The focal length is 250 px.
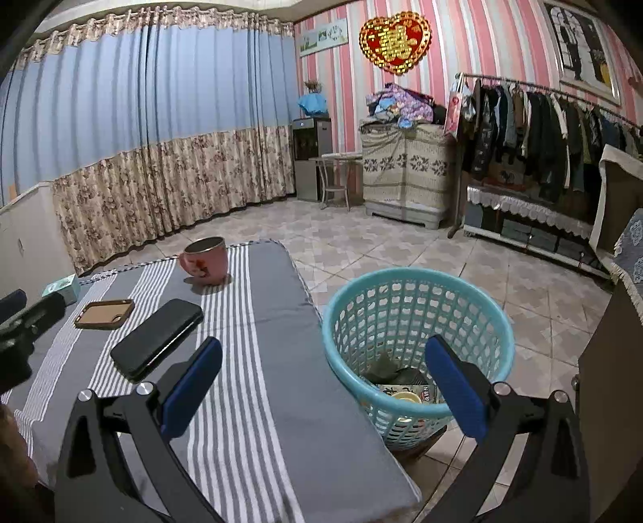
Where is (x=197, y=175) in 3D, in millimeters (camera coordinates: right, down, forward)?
(-1295, -916, 2227)

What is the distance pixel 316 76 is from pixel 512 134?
2.418m

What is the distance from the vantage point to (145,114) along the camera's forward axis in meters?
1.538

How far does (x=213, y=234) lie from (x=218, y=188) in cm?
68.8

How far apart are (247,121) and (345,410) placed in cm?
292.7

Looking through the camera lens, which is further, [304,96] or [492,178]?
[304,96]

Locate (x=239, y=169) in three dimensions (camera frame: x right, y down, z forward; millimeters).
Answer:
(-936, -1068, 2547)

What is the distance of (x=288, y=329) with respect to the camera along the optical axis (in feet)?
0.997

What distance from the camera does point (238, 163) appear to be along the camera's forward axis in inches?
98.98

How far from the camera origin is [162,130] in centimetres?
174.6

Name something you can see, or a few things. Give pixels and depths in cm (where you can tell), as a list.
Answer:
- turquoise mesh basket (418,345)
- covered cabinet (405,177): 187.8 cm
- clothes rack (555,133)

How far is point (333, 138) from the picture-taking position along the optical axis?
271.1 cm

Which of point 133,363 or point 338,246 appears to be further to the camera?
point 338,246

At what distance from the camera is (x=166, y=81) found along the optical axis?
1.538m

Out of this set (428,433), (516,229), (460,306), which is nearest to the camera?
(428,433)

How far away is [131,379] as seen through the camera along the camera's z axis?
0.211 metres

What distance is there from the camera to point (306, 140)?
8.697 ft

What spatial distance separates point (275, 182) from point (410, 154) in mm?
1717
